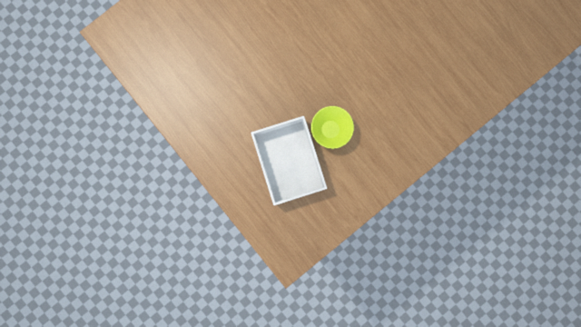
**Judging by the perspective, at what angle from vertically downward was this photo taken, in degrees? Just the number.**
2

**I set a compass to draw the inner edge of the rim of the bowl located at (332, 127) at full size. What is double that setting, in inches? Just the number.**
3.5

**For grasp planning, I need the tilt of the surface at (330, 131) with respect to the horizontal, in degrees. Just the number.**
0

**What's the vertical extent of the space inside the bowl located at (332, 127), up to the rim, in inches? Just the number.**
1.4

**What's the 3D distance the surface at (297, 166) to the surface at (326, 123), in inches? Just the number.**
4.6

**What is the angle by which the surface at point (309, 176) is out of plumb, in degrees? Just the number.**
90

